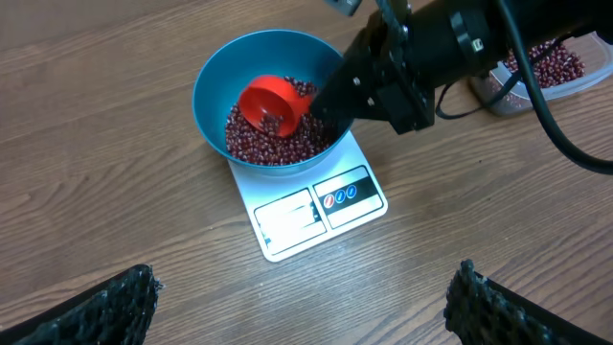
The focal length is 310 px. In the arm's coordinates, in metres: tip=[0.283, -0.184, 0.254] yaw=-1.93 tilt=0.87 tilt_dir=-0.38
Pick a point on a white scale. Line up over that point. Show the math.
White scale: at (286, 225)
Where the gripper would land: (300, 303)
Offset right in the picture ~ -0.017 m
Offset up in the picture ~ 0.080 m
Picture right, in the arm's axes = (cos(yaw), sin(yaw)) = (cos(-1.93), sin(-1.93)) = (-0.352, -0.936)
Picture up, in the arm's axes = (-sin(yaw), cos(yaw)) = (0.936, -0.352)
Move = offset right * picture right + offset up * picture up = -0.017 * (-0.352, -0.936) + 0.080 * (0.936, -0.352) = (0.081, -0.012) m
Target = tip + move = (0.283, -0.184) + (0.081, -0.012) = (0.364, -0.196) m
Length of the move = sqrt(0.081**2 + (-0.012)**2) = 0.082 m
Lined up already (within 0.02 m)? 0.082 >= 0.02, so no
